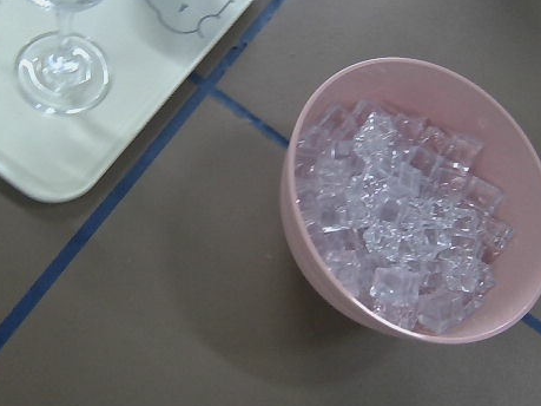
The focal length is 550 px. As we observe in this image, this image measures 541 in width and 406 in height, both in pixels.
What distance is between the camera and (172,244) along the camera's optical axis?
0.399m

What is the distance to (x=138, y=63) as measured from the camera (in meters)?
0.438

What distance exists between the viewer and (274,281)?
414mm

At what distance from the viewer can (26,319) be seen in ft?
1.150

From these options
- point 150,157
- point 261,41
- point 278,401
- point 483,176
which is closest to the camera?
point 278,401

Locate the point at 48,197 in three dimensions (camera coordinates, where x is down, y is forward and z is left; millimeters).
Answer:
(-4, 374, 153)

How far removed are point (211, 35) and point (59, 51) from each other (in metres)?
0.129

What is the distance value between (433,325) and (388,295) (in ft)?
0.136

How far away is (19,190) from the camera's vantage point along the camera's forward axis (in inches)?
14.74

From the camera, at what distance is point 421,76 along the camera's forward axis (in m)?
0.411

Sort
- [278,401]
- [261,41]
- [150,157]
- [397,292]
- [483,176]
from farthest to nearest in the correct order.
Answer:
[261,41], [483,176], [150,157], [278,401], [397,292]

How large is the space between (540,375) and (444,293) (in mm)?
148

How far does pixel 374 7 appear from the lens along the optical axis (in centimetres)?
54.4

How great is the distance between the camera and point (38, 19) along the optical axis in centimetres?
42.1

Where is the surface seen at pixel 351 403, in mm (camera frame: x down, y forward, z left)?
(145, 401, -59)

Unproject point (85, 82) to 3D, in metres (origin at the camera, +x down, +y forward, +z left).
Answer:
(-0.093, 0.414, 0.142)

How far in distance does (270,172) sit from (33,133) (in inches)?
7.15

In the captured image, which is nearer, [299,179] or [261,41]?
[299,179]

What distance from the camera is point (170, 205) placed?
1.339 ft

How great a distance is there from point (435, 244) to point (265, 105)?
18.0 centimetres

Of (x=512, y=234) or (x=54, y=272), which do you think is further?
(x=512, y=234)

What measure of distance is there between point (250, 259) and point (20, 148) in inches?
7.26
